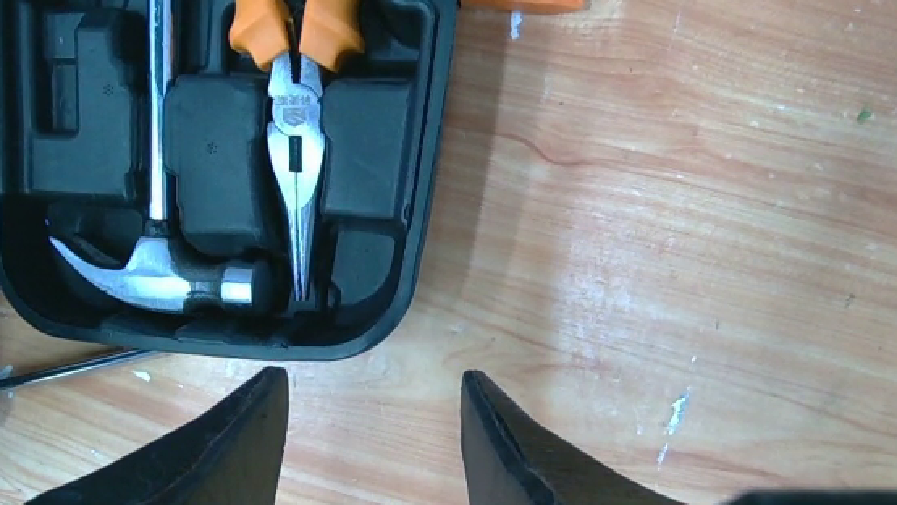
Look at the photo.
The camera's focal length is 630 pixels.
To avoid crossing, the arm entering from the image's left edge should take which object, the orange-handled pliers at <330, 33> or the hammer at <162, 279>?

The hammer.

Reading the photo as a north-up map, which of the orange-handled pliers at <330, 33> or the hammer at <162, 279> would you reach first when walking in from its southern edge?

The hammer.

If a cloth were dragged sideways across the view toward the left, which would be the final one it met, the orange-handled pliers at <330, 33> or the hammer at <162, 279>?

The hammer.

